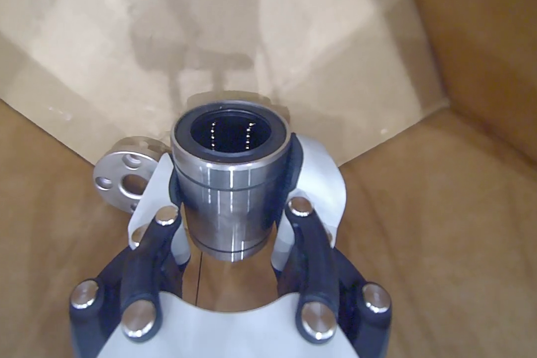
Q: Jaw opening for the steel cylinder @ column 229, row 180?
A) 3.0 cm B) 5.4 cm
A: B
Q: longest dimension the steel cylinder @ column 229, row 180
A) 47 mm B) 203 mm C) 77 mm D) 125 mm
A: C
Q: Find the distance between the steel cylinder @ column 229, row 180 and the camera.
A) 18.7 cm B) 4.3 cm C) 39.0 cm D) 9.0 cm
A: D
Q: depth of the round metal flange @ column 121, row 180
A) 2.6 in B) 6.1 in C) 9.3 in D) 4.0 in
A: B
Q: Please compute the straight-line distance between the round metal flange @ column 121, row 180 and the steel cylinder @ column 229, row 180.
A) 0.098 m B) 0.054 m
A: A
